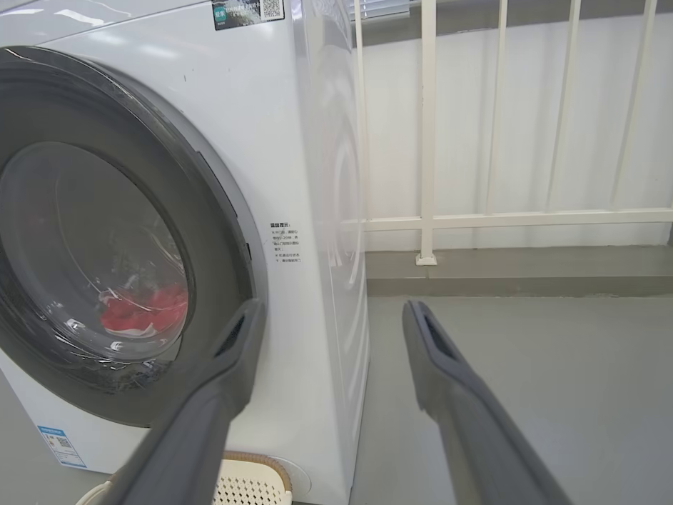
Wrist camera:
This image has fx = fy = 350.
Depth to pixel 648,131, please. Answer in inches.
39.7 inches or so.
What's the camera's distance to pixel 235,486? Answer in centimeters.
I'd estimate 51.2 centimeters.
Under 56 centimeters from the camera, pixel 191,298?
Yes.
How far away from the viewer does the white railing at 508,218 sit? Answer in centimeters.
I'd estimate 108.6 centimeters.
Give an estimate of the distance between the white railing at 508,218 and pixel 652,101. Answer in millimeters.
Close to 502 millimeters.
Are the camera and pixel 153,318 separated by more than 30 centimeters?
Yes.
